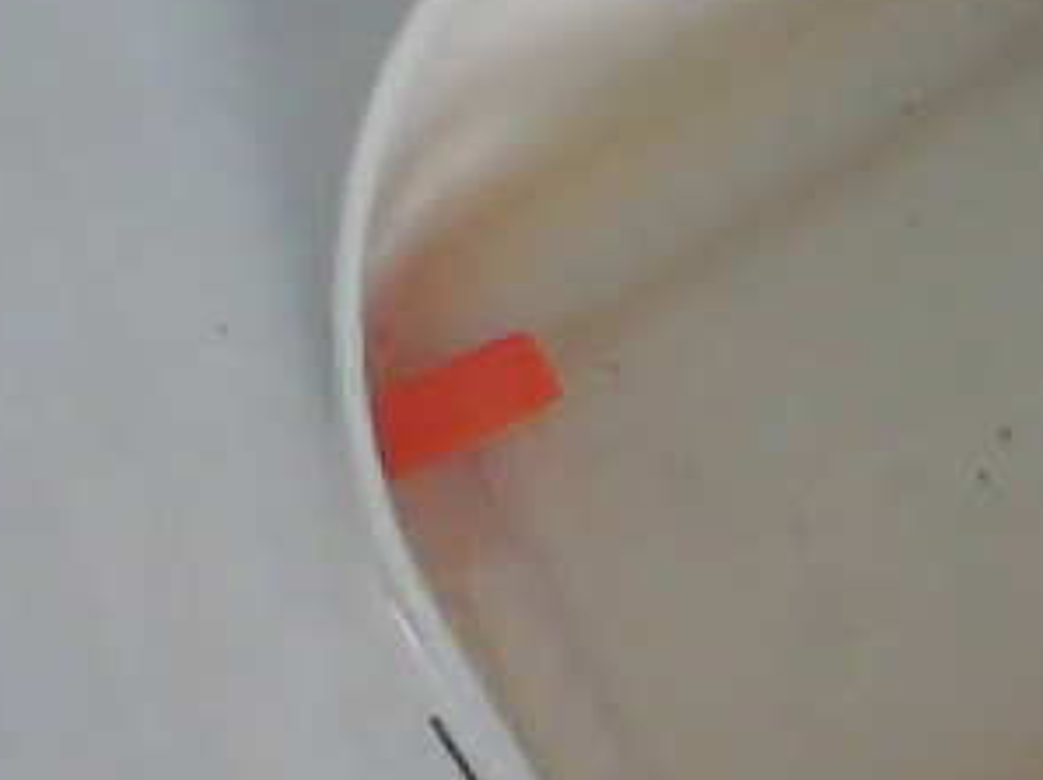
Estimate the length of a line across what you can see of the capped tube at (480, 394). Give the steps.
True span ≈ 3.2 cm
Opposite edges: (380, 435), (552, 366)
Span in pixels = √((552 − 380)² + (435 − 366)²) = 185 px
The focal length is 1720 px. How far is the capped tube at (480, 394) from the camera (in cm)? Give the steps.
Distance = focal length × true span ÷ span in pixels = 1720 × 3.2 ÷ 185 = 29.8 cm
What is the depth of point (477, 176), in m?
0.29
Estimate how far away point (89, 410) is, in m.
0.28
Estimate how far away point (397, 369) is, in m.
0.28
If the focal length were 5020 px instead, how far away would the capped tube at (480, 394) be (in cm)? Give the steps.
Distance = focal length × true span ÷ span in pixels = 5020 × 3.2 ÷ 185 = 86.8 cm
